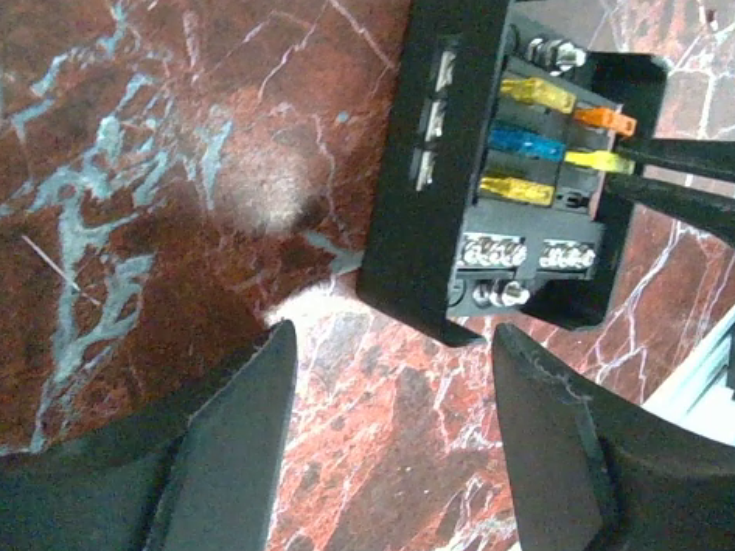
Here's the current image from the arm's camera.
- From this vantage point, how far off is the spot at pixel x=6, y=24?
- Roughly 0.102 m from the viewpoint.
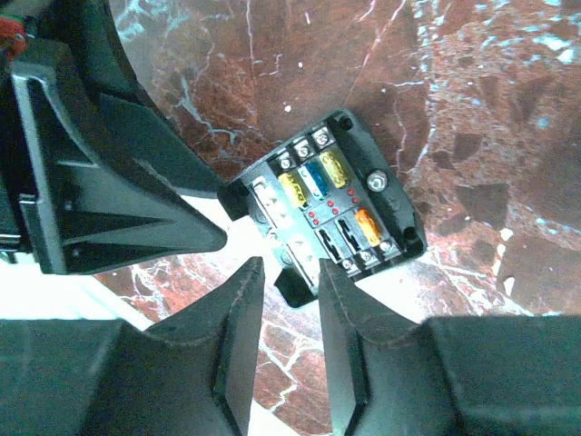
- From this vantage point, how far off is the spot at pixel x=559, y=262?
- Roughly 0.187 m from the viewpoint.
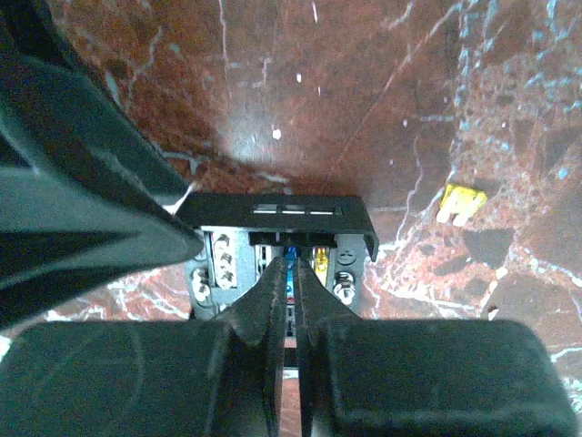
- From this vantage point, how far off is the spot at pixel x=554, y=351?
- Roughly 0.220 m from the viewpoint.
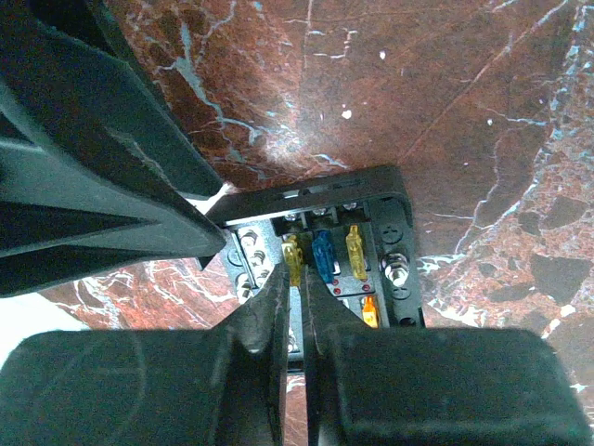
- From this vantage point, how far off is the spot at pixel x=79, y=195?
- Roughly 0.096 m from the viewpoint.
